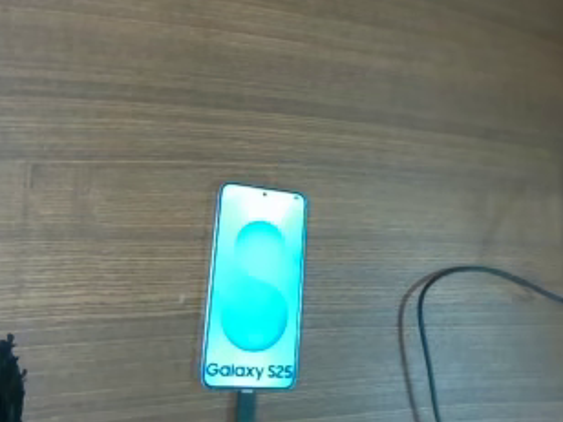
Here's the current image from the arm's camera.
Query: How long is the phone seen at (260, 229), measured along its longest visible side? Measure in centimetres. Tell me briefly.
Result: The actual length of the phone seen at (260, 229) is close to 15 cm.
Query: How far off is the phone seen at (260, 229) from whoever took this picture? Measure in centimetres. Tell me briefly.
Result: The distance between the lens and the phone seen at (260, 229) is 45 cm.
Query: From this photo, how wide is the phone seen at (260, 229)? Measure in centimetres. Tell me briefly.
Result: For the phone seen at (260, 229), the width is 7 cm.
